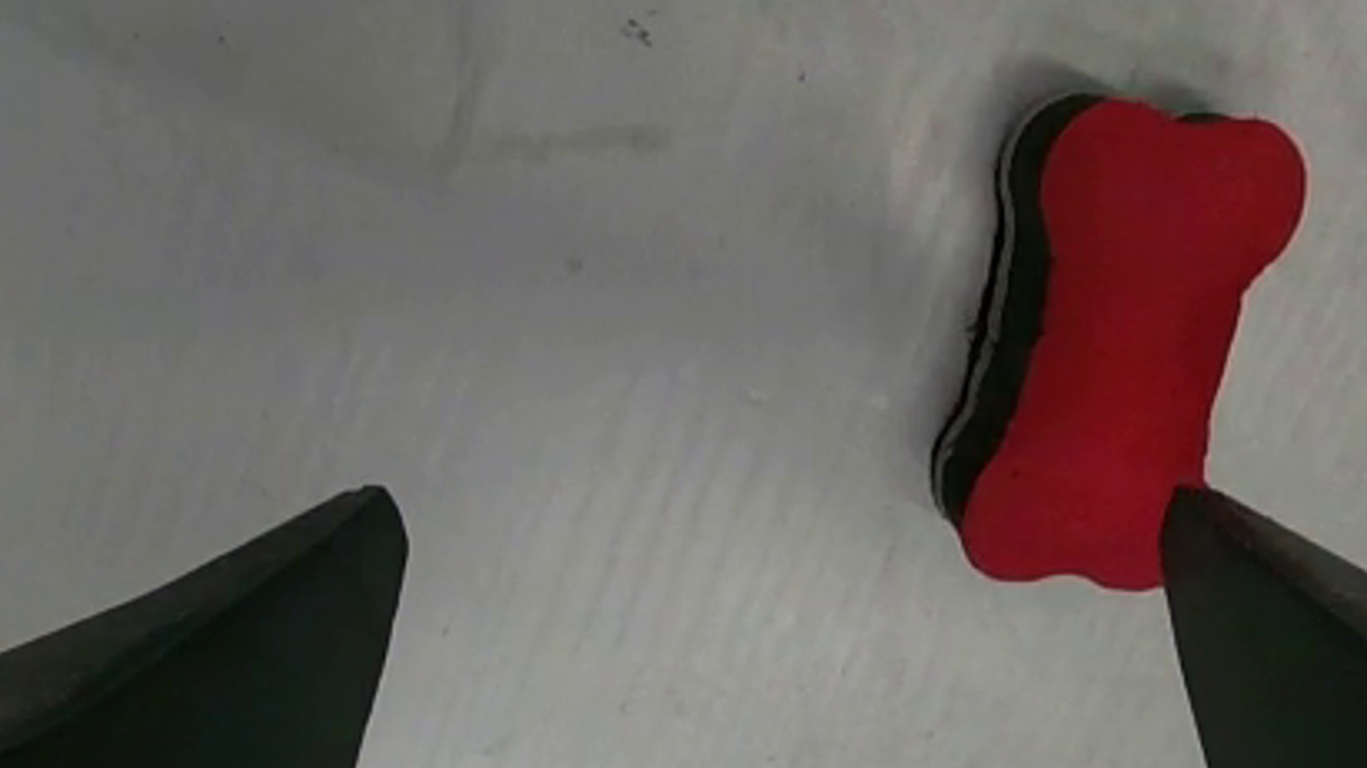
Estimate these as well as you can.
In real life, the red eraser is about 7 cm long.
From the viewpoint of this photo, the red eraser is 18 cm away.
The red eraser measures 4 cm across.
